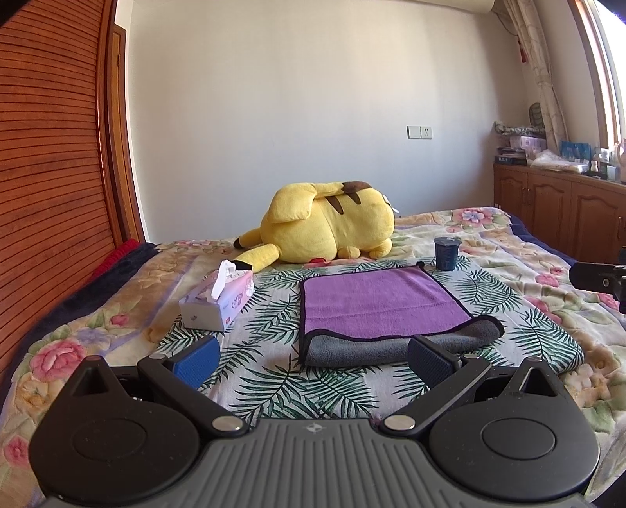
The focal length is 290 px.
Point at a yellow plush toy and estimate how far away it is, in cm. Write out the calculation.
Location: (309, 221)
Opposite edges: (308, 183), (317, 257)
Apparent size = sqrt((317 - 308)**2 + (257 - 183)**2) = 75 px
Real size ~ 21.0 cm
Distance from the camera = focal length * real size / apparent size = 290 * 21.0 / 75 = 81.2 cm
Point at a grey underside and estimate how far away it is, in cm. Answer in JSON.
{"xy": [288, 462], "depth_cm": 4.8}
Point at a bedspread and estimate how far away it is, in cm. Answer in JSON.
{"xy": [127, 328], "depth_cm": 48.7}
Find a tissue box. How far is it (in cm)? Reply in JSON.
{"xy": [200, 311], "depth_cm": 45.9}
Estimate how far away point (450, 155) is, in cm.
166.3
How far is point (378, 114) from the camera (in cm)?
157.4
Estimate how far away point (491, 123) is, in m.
1.566
